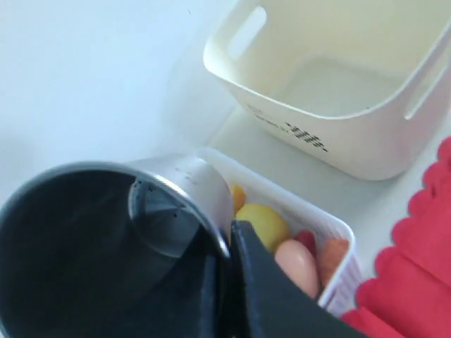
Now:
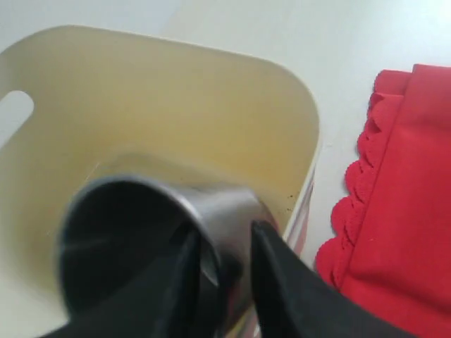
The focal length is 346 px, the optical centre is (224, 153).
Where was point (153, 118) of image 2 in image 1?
[341, 28]
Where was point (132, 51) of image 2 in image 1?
out of view
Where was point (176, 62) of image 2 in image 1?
out of view
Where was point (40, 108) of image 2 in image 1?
[270, 24]
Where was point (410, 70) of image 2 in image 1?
out of view
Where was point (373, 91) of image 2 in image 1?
out of view
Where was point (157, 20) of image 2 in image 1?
out of view
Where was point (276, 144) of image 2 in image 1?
[436, 35]
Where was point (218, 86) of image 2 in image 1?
out of view
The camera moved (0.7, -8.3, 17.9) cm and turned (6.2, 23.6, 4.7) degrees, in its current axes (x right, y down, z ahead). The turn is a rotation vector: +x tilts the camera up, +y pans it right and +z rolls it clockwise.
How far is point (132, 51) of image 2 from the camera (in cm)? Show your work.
In image 1: out of view, so can't triangulate
Depth ≈ 25.3 cm
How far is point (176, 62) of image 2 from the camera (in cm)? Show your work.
In image 1: out of view, so can't triangulate
Depth ≈ 23.9 cm
